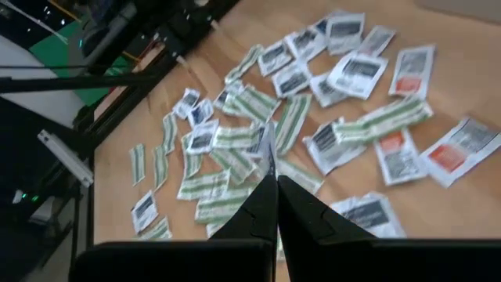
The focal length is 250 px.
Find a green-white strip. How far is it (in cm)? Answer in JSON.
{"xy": [294, 113], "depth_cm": 31.6}
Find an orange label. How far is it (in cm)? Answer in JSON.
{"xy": [446, 156], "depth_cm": 20.6}
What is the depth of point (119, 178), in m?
0.48
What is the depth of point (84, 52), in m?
0.80
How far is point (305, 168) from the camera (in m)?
0.27
